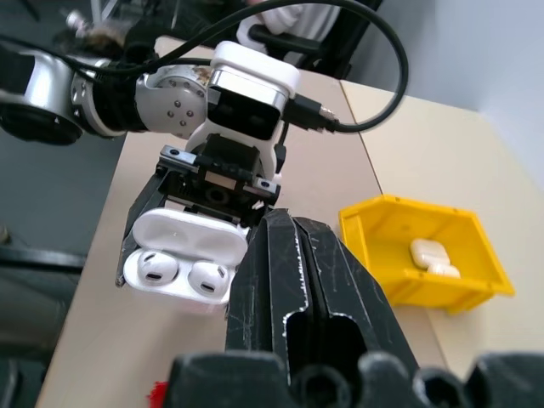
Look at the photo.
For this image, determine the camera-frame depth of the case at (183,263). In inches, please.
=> 5.8 in
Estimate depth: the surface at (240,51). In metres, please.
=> 0.180 m
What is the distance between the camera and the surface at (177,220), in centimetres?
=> 14.0 cm
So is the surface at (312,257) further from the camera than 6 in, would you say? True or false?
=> false
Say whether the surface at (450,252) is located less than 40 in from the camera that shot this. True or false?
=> true
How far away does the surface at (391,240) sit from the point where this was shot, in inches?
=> 17.6 in
